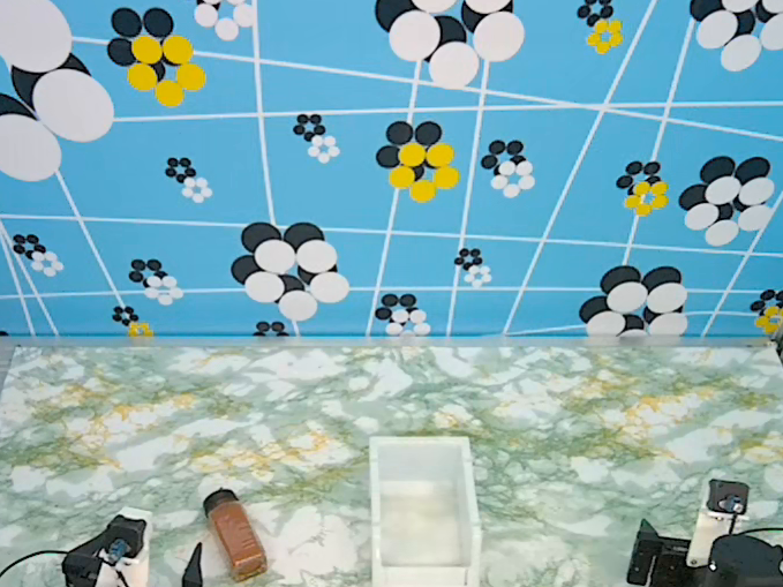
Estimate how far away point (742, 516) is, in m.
0.80
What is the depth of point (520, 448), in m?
1.11
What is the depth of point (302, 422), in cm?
113.5
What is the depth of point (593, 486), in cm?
107.0
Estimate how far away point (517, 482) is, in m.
1.07
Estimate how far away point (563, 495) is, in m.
1.06
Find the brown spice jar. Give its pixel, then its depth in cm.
(240, 541), 97.4 cm
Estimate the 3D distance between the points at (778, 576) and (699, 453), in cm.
40.8
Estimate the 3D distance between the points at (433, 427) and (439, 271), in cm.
22.3
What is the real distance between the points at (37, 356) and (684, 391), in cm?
90.8
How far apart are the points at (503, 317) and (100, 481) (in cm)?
61.4
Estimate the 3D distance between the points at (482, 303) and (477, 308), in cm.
1.1
